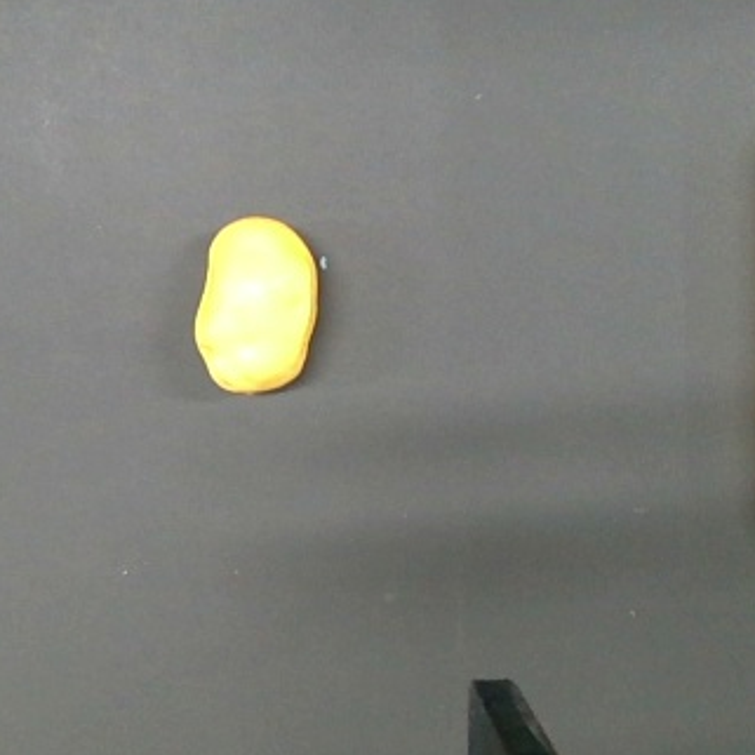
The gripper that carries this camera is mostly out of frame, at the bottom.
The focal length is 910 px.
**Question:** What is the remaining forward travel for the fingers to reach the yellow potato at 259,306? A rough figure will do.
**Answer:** Looks like 12 in.

